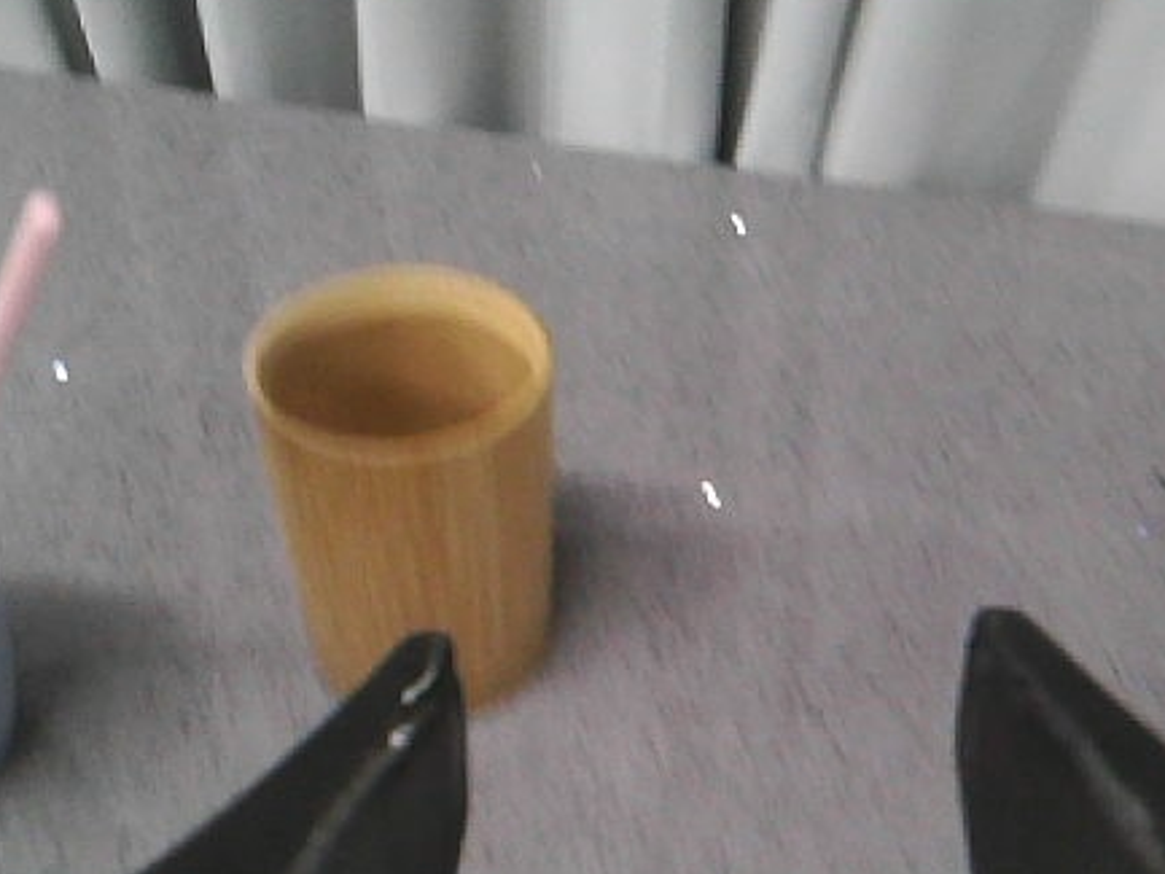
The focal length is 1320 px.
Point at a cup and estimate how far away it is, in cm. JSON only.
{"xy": [402, 377], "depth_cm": 40.4}
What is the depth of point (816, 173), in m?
0.685
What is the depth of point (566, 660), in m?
0.447
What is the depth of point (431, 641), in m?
0.107
